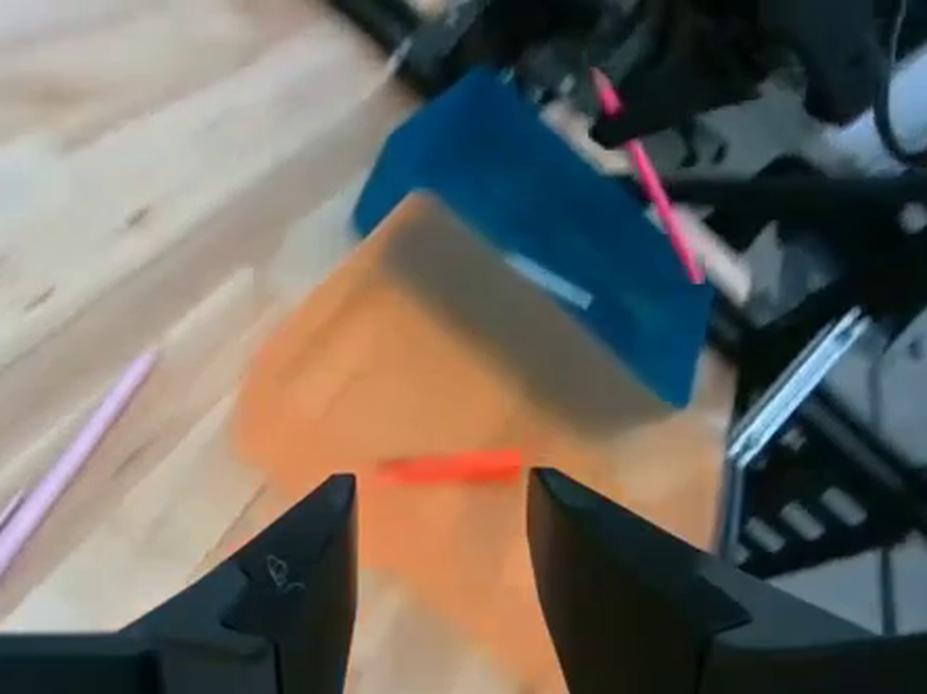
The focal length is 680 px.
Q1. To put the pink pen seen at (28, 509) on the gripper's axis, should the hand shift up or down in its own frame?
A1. Down

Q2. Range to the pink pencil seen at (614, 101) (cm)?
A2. 38.7 centimeters

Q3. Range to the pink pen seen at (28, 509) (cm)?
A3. 26.9 centimeters

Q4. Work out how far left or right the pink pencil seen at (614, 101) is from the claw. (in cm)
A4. Right 12.5 centimeters

